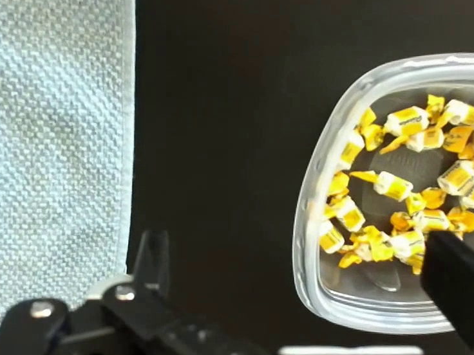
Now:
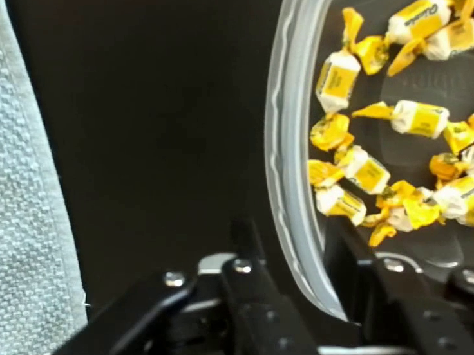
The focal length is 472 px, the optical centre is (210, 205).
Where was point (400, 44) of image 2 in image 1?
[393, 136]
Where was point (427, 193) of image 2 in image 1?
[386, 237]
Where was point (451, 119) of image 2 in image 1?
[412, 190]
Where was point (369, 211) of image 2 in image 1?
[346, 243]
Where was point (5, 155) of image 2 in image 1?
[100, 154]
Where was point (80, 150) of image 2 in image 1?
[155, 160]
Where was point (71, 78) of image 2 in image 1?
[164, 108]
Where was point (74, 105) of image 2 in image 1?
[160, 128]
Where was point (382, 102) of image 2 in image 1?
[373, 171]
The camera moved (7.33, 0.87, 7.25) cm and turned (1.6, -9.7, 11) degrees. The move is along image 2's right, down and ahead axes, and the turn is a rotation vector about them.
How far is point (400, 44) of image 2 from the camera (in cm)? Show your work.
Match in image 1: (393, 136)
Lens distortion: small
With the camera's turn undone = (393, 136) rotated by (-1.6, 9.7, -11) degrees = (473, 100)
Disparity in x = 473 - 400 = 73 px
Pixels from centre = 473 - 210 = 263 px
Depth = (focal length * move right - pixels from centre * move ahead) / disparity = (472 * 7.33 - 263 * 7.25) / 73 = (3459.76 - 1906.75) / 73 = 1553.01 / 73 = 21.3 cm
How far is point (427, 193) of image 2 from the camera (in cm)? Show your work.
Match in image 1: (386, 237)
Lens distortion: small
With the camera's turn undone = (386, 237) rotated by (-1.6, 9.7, -11) degrees = (489, 208)
Disparity in x = 489 - 427 = 62 px
Pixels from centre = 489 - 210 = 279 px
Depth = (focal length * move right - pixels from centre * move ahead) / disparity = (472 * 7.33 - 279 * 7.25) / 62 = (3459.76 - 2022.75) / 62 = 1437.01 / 62 = 23.2 cm
